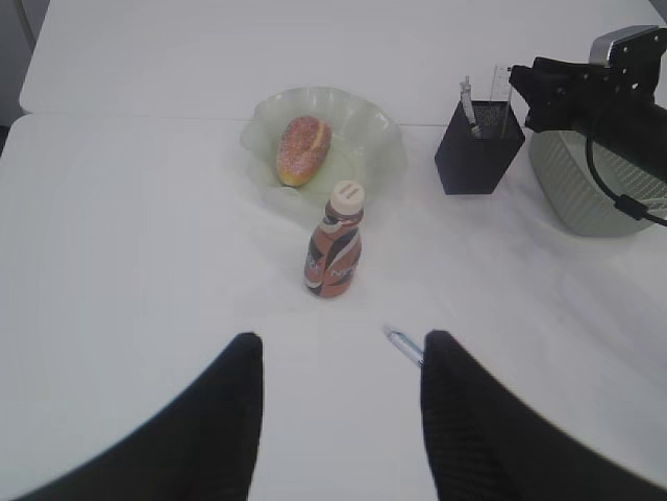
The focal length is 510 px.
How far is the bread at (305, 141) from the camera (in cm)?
68.5
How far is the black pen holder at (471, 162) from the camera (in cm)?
66.0
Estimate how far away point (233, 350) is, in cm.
10.8
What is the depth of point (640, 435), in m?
0.56
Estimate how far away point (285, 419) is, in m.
0.52
